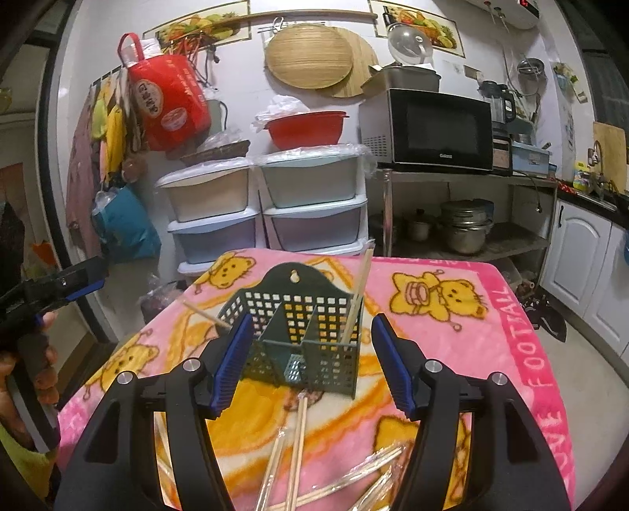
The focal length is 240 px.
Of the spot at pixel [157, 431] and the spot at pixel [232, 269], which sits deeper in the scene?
The spot at pixel [232, 269]
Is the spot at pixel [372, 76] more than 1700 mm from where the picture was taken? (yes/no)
No
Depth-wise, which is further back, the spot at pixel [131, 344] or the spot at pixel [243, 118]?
The spot at pixel [243, 118]
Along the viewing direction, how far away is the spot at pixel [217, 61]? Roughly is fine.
719 mm
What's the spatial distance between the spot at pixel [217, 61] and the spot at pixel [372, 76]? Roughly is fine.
660 mm
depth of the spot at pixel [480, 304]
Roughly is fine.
403 mm
